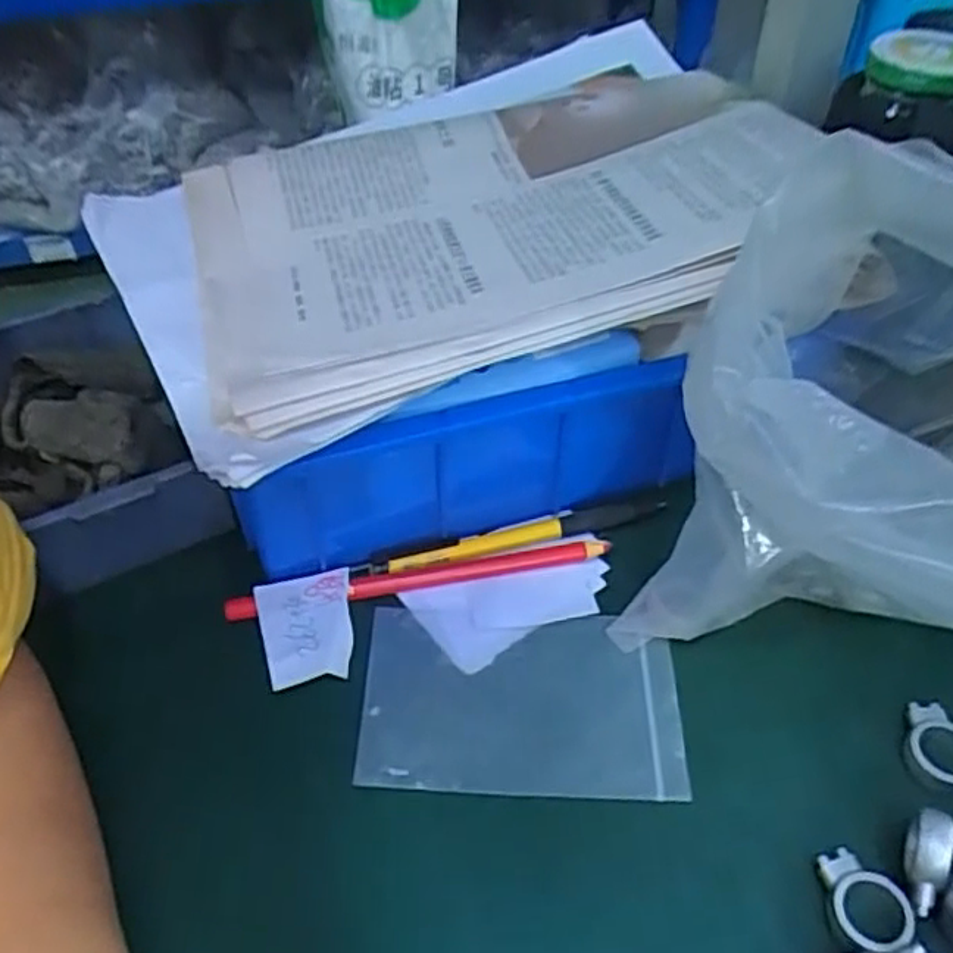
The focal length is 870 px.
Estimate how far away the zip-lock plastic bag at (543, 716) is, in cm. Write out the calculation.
Opposite edges: (361, 707), (682, 720)
Physical size across the line of sight ~ 12.7 cm
Size in pixels = sqrt((682 - 361)**2 + (720 - 707)**2) = 321 px
Depth = focal length * physical size / size in pixels = 870 * 12.7 / 321 = 34.4 cm
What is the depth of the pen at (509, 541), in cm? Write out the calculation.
Opposite edges: (356, 569), (666, 503)
Physical size across the line of sight ~ 14.4 cm
Size in pixels = sqrt((666 - 356)**2 + (569 - 503)**2) = 317 px
Depth = focal length * physical size / size in pixels = 870 * 14.4 / 317 = 39.5 cm
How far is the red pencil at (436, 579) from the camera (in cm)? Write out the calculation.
Opposite edges: (224, 611), (608, 545)
Physical size across the line of sight ~ 17.1 cm
Size in pixels = sqrt((608 - 224)**2 + (611 - 545)**2) = 390 px
Depth = focal length * physical size / size in pixels = 870 * 17.1 / 390 = 38.1 cm
